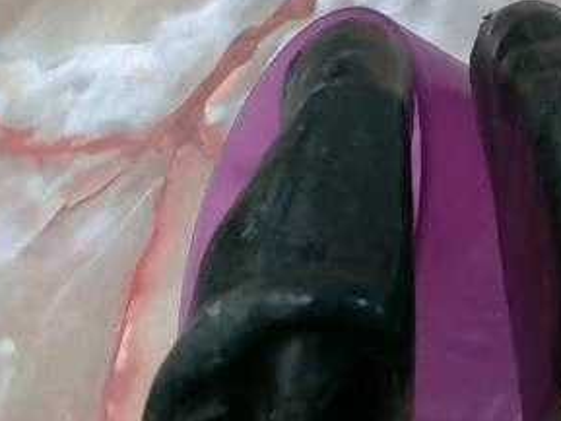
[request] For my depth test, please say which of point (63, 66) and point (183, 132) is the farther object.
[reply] point (63, 66)
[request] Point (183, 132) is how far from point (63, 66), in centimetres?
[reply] 8.1 cm
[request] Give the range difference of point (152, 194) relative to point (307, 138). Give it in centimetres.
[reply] 18.4 cm
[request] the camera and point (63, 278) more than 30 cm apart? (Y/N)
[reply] N
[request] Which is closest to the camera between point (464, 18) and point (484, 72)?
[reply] point (484, 72)
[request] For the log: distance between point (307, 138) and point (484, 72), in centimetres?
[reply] 3.2 cm
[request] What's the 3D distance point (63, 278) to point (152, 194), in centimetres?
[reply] 3.5 cm
